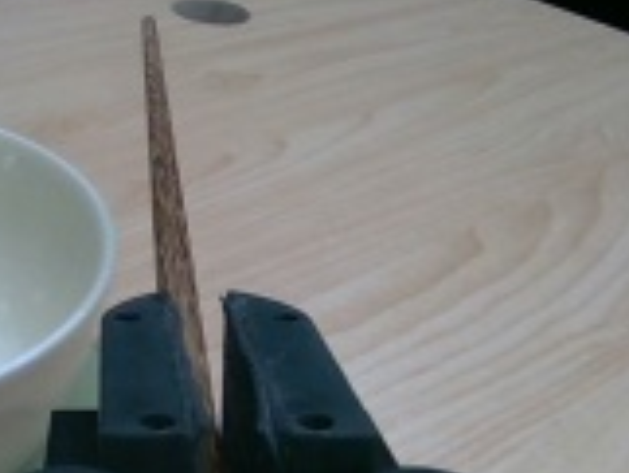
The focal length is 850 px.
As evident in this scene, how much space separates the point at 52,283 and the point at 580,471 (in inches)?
6.44

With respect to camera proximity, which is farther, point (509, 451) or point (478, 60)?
point (478, 60)

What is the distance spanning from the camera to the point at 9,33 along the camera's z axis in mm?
463

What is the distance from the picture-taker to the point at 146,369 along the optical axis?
0.288 ft

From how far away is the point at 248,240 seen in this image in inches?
13.11

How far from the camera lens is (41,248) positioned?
0.702 ft

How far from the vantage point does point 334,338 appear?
0.29m

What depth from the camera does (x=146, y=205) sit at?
0.34m

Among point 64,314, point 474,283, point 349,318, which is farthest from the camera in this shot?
point 474,283

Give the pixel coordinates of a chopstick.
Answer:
(173,244)

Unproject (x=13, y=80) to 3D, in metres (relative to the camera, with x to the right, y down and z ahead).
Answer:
(-0.150, -0.079, 0.413)

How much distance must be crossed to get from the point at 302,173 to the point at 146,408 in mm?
311

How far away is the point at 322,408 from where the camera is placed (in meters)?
0.08

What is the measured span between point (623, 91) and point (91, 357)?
1.341 feet

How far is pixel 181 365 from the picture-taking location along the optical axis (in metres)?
0.09

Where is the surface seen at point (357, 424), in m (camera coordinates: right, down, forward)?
(0.004, 0.018, 0.081)

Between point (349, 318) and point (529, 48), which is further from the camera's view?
point (529, 48)
